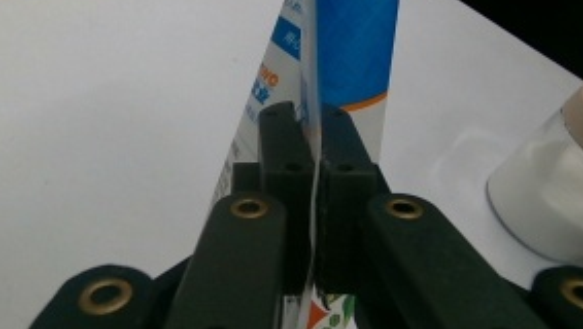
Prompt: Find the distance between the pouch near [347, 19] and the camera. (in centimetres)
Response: About 11 cm.

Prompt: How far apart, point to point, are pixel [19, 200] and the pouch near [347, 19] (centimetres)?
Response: About 18 cm.

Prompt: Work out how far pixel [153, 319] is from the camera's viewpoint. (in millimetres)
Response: About 60 mm.

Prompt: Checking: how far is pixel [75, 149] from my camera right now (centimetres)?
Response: About 23 cm.

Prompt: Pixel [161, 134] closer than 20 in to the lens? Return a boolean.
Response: True

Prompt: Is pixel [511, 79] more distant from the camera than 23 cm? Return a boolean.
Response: True

